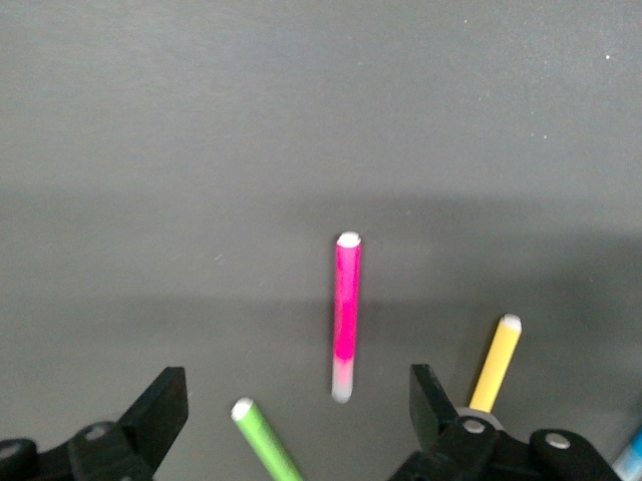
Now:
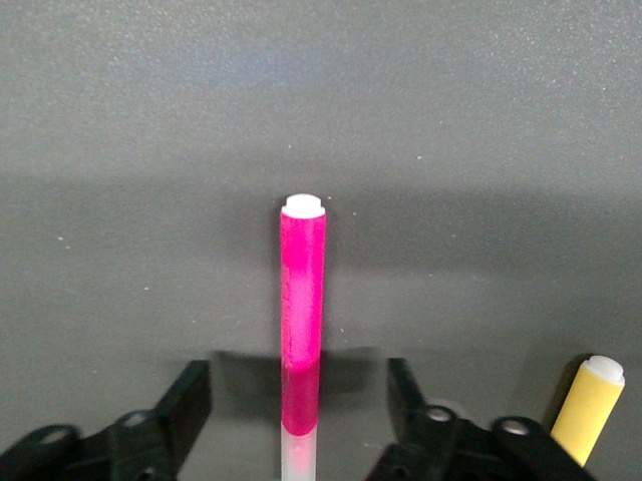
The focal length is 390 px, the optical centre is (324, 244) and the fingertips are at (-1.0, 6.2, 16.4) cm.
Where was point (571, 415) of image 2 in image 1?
[493, 351]
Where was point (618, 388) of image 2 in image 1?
[518, 334]
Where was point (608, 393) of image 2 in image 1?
[512, 335]
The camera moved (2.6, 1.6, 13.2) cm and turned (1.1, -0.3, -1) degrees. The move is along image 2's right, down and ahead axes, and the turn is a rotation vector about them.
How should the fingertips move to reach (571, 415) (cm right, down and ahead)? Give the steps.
In image 1: (493, 351)
Lens distortion: small
Without the rotation = (493, 351) rotated by (-1.1, 0.3, 1) degrees = (494, 362)
Shift in x = 494 - 571 = -77 px
Pixels from centre = 494 - 324 = 170 px
Depth = (focal length * move right - pixels from centre * move ahead) / shift = (390 * 2.6 - 170 * 13.2) / (-77) = (1014 - 2244) / (-77) = -1230 / (-77) = 16.0 cm
Right of the camera ~ 10.3 cm
Down from the camera ~ 7.1 cm
Offset = (right, down, depth) - fingertips = (10.3, 7.1, 16.0) - (-1.0, 6.2, 16.4) = (11.3, 0.9, -0.4) cm
If I closed now, would that point be between the fingertips? no
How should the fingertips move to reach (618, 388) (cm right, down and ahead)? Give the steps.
In image 1: (518, 334)
Lens distortion: small
Without the rotation = (518, 334) rotated by (-1.1, 0.3, 1) degrees = (520, 346)
Shift in x = 520 - 618 = -98 px
Pixels from centre = 520 - 324 = 196 px
Depth = (focal length * move right - pixels from centre * move ahead) / shift = (390 * 2.6 - 196 * 13.2) / (-98) = (1014 - 2587.2) / (-98) = -1573.2 / (-98) = 16.1 cm
Right of the camera ~ 12.3 cm
Down from the camera ~ 6.0 cm
Offset = (right, down, depth) - fingertips = (12.3, 6.0, 16.1) - (-1.0, 6.2, 16.4) = (13.3, -0.2, -0.3) cm
If I closed now, would that point be between the fingertips? no
